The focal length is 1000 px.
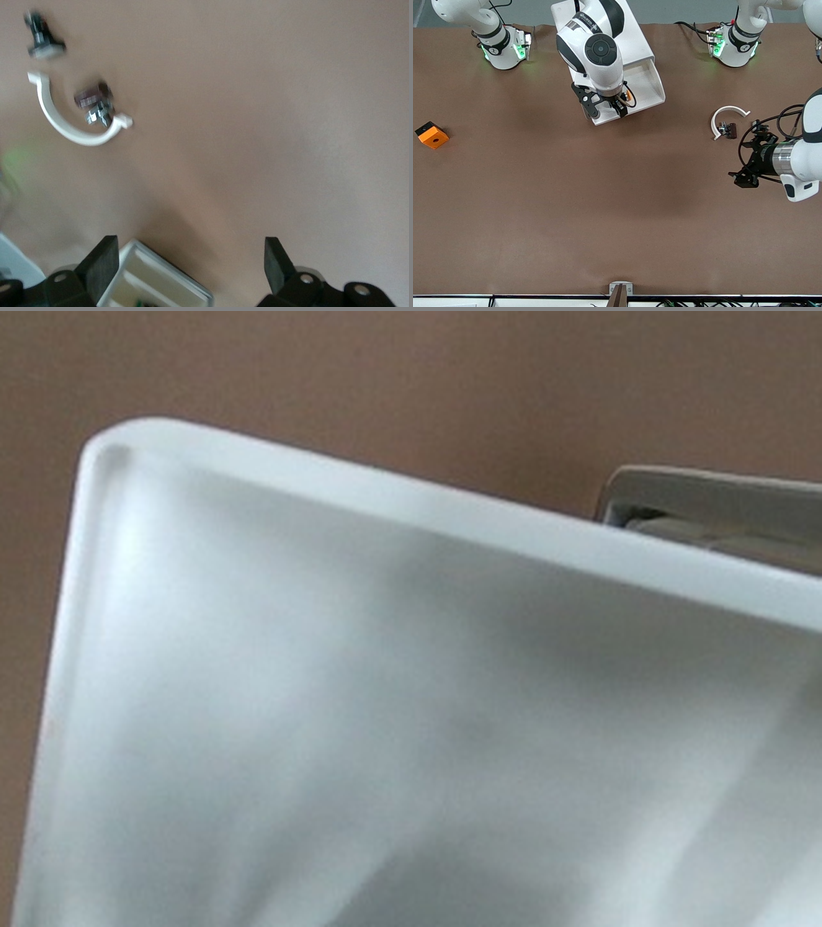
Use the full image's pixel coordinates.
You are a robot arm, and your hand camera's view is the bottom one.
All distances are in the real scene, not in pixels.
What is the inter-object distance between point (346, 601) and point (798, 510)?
13.0 cm

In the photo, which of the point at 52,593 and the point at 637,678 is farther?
the point at 52,593

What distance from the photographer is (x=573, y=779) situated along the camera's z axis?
149 millimetres

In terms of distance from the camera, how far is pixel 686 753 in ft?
0.493

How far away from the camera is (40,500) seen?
343mm

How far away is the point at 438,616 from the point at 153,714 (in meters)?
0.042

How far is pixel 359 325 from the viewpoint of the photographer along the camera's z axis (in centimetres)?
34.4

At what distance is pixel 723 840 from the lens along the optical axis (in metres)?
0.155

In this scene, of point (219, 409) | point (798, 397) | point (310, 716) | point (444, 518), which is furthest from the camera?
point (798, 397)

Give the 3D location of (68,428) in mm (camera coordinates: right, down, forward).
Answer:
(-114, -64, 339)

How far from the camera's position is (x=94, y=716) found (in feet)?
0.455

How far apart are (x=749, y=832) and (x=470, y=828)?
4.5 centimetres

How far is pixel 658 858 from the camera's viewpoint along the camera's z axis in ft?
0.506

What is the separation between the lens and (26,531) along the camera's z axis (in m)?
0.344

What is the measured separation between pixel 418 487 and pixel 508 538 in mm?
12

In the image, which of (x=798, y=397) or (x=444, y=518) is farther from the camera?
(x=798, y=397)

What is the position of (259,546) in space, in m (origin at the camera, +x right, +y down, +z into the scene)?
(-0.020, -0.010, 0.135)

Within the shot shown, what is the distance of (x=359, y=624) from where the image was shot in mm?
138

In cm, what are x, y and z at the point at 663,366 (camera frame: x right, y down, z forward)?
(9.1, -9.1, 36.0)

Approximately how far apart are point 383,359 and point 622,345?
86 millimetres

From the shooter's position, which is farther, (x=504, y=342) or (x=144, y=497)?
(x=504, y=342)

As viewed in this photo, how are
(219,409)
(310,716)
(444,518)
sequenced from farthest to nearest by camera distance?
1. (219,409)
2. (310,716)
3. (444,518)

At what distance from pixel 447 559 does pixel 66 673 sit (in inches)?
2.12
